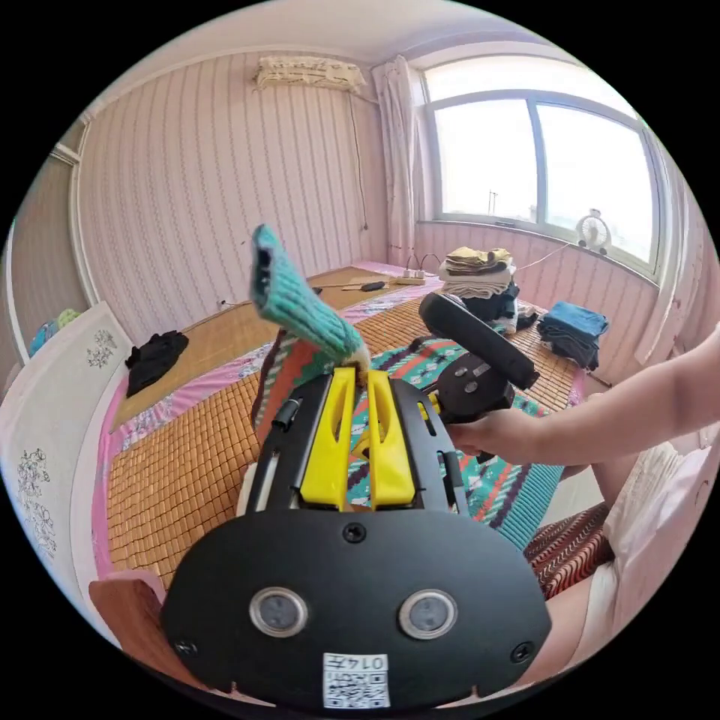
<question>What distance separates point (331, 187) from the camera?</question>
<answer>145.9cm</answer>
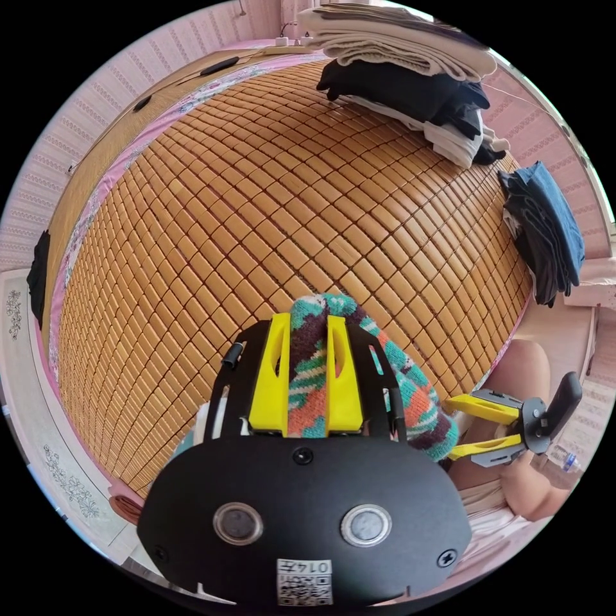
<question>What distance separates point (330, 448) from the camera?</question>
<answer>4.7cm</answer>
